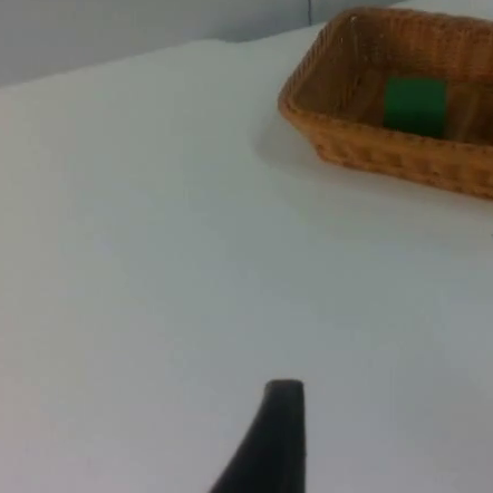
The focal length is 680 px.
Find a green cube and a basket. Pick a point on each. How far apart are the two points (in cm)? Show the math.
Green cube: at (414, 102), depth ≈ 56.7 cm
Basket: at (332, 94), depth ≈ 64.2 cm
Offset across the image ≈ 6.5 cm
Depth offset = 64.2 − 56.7 = 7.5 cm
Straight-line distance = √(offset across the image² + depth offset²) = √(6.5² + 7.5²) = 9.9 cm
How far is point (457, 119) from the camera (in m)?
0.629
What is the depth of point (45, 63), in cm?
72.4
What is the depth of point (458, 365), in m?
0.465
